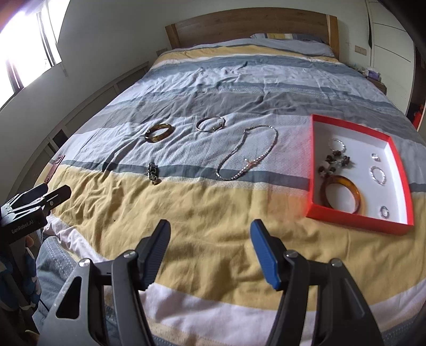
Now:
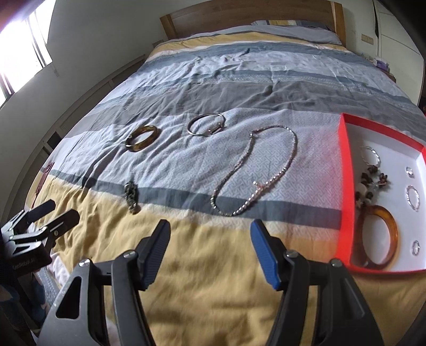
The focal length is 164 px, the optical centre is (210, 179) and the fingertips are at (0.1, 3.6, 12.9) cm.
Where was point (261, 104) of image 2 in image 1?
[252, 110]
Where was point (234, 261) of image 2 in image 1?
[232, 208]
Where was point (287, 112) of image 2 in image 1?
[272, 116]
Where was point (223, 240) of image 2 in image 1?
[225, 194]
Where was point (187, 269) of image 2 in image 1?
[199, 214]
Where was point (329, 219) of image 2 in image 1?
[299, 183]
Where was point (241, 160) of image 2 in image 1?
[237, 147]
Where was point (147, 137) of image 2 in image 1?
[164, 132]
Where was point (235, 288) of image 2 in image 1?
[233, 224]
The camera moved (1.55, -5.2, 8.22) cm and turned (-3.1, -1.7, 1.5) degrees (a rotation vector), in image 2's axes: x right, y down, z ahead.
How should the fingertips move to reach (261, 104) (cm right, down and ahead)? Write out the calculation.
Match in image 1: (252, 110)
Lens distortion: too large to triangulate
Depth ≈ 28.0 cm
Right of the camera ≈ 9.7 cm
Down from the camera ≈ -14.3 cm
From the fingertips = (right, down, depth) − fingertips = (9.7, -14.3, 28.0) − (0.1, 3.6, 12.9) = (9.6, -17.9, 15.1) cm
Between the fingers? no
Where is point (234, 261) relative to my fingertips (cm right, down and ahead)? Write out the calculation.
Match in image 1: (232, 208)
Lens distortion: too large to triangulate
Depth ≈ 14.1 cm
Right of the camera ≈ 2.3 cm
Down from the camera ≈ 7.8 cm
From the fingertips = (right, down, depth) − fingertips = (2.3, 7.8, 14.1) − (0.1, 3.6, 12.9) = (2.2, 4.2, 1.2) cm
Between the fingers? no
